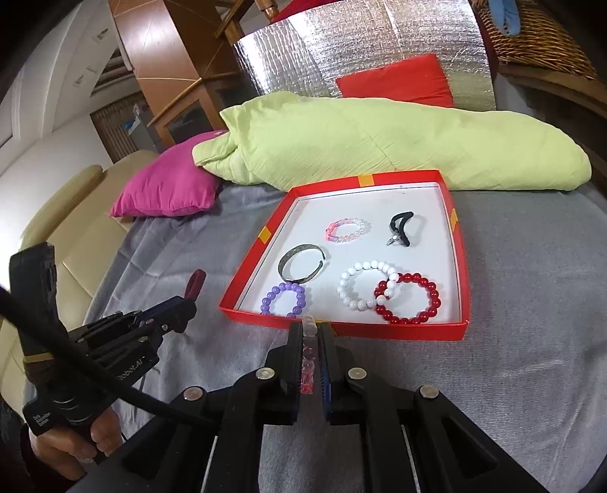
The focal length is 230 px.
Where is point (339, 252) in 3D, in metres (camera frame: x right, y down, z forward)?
(0.040, -0.019, 0.290)

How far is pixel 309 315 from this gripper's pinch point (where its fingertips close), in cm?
11.4

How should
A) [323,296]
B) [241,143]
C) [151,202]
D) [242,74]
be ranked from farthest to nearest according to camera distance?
[242,74], [151,202], [241,143], [323,296]

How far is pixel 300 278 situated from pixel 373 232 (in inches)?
4.41

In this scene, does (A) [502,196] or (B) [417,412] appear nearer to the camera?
(B) [417,412]

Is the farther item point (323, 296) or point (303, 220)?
point (303, 220)

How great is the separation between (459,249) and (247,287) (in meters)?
0.265

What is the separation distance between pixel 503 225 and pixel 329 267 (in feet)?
0.808

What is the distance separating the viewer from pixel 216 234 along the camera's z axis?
0.490 metres

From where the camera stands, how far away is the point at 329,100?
0.377 metres

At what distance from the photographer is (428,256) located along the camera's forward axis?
232mm

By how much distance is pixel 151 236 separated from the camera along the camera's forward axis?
1.865ft

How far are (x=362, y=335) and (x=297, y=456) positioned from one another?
0.396 feet

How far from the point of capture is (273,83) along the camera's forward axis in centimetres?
77.2

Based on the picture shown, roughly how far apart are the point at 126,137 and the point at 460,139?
4914mm

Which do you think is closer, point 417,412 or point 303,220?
point 417,412

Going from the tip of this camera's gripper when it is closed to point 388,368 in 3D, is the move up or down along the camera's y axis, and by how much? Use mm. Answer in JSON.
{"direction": "down", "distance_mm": 48}

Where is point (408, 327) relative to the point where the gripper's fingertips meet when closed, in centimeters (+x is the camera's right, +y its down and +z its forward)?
(7.7, 1.0, 3.6)

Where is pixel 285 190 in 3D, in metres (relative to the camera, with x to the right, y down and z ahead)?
(-0.046, -0.156, 0.456)

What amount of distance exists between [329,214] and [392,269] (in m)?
0.170

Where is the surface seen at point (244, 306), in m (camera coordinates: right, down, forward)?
(-0.081, 0.051, 0.289)

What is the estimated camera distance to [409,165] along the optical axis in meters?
0.325

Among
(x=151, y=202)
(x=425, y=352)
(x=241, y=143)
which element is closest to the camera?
(x=425, y=352)

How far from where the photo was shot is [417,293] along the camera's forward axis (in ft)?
0.678

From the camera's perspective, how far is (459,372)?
144 mm

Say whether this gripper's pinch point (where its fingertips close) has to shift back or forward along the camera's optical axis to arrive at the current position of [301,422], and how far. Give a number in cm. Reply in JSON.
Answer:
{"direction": "forward", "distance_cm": 3.5}

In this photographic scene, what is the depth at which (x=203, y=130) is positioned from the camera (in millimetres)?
824
